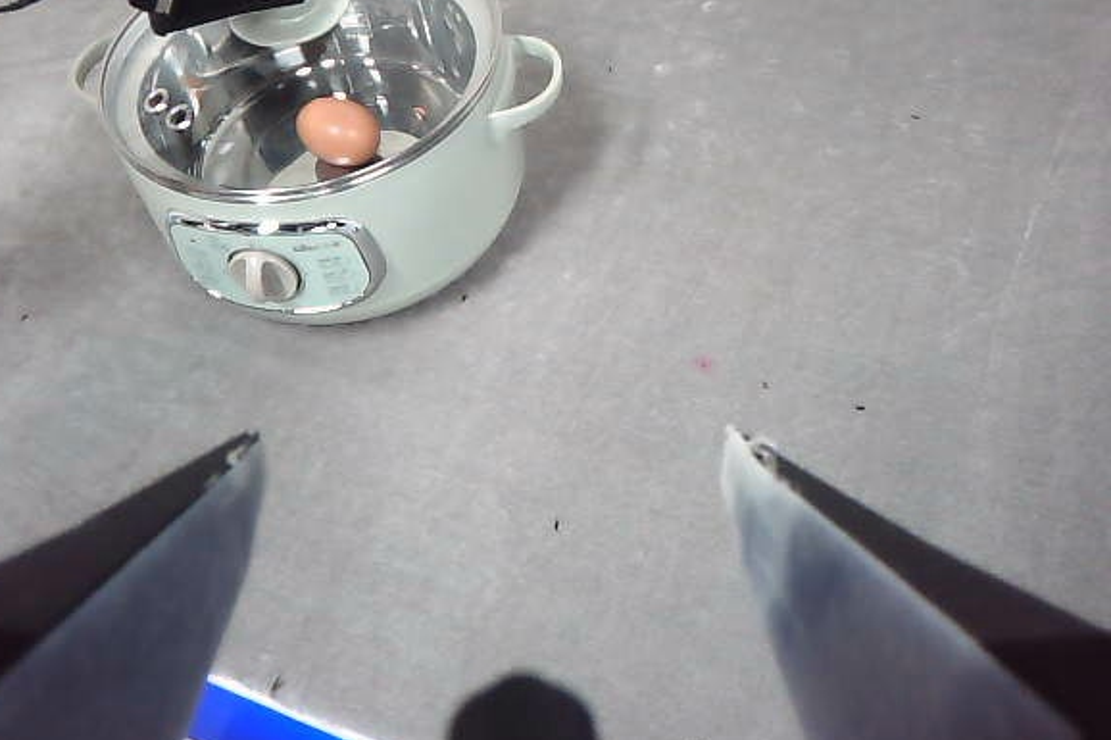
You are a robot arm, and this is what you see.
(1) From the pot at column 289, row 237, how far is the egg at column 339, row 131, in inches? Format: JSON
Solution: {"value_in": 3.6}
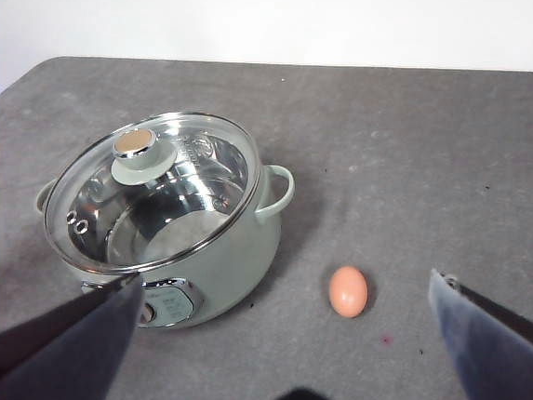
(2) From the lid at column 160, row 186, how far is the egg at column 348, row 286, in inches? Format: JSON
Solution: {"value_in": 10.4}
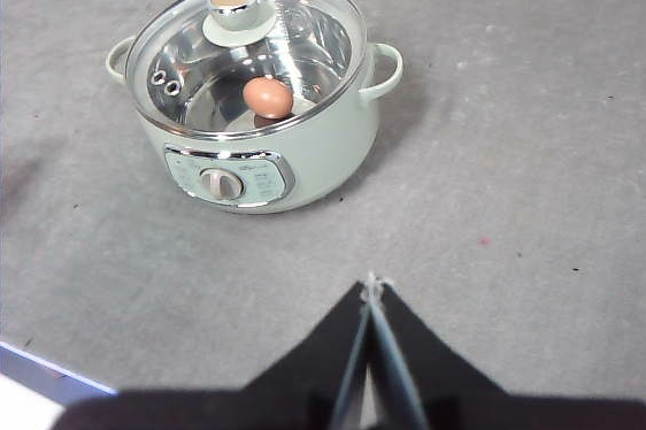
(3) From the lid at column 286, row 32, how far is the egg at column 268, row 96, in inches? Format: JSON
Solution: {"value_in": 3.6}
